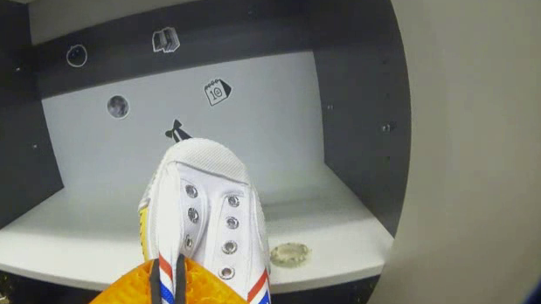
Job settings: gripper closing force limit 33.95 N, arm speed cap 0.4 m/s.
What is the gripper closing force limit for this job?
The gripper closing force limit is 33.95 N.
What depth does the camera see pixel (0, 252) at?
The depth of pixel (0, 252) is 0.197 m.
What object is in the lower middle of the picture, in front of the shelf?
It is a white lace-up style sneaker with metal eyelets and red and blue stripes.
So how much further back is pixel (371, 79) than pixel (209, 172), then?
The additional distance from the camera to pixel (371, 79), beyond pixel (209, 172), is 0.094 m.
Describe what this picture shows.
A white sneaker with coloured stripes is near orange gripper fingers in front of a white shelf with dark side panels and a few small stickers on the back.
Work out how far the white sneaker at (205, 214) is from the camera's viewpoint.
The distance from the camera to the white sneaker at (205, 214) is 0.157 m.
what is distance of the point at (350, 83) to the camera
The depth at the point at (350, 83) is 0.324 m.
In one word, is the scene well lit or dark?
Lit
